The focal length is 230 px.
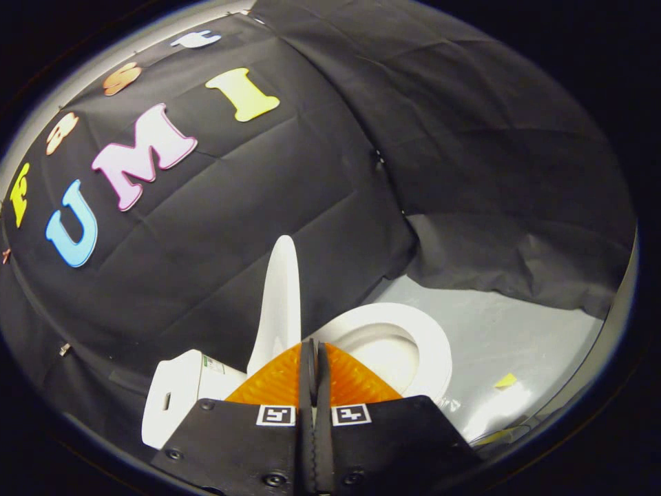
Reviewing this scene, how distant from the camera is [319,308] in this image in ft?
2.626

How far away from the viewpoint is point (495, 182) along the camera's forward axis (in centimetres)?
53.0

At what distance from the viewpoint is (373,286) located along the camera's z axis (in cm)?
92.6

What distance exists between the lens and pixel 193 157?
1.742 feet

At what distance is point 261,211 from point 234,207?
8.2 cm

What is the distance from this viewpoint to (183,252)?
0.576 m

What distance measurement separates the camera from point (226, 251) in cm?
62.8

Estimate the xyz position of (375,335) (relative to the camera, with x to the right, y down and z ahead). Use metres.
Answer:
(0.096, 0.207, 0.429)

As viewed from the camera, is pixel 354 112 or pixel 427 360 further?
pixel 354 112

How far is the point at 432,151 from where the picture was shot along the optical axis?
62.7 cm

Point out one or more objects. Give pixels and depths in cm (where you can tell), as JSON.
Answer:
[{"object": "bowl", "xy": [381, 355]}, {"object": "black cloth wall", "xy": [254, 227], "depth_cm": 64.9}]

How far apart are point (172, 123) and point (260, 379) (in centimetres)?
79.8

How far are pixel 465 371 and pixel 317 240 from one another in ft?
2.213

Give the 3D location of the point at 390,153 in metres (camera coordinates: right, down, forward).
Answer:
(0.226, -0.397, 0.746)

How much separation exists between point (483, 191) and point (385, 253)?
479 mm

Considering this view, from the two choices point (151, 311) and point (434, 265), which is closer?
point (151, 311)

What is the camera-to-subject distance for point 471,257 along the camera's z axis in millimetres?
787

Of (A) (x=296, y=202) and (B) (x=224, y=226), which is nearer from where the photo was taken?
(B) (x=224, y=226)
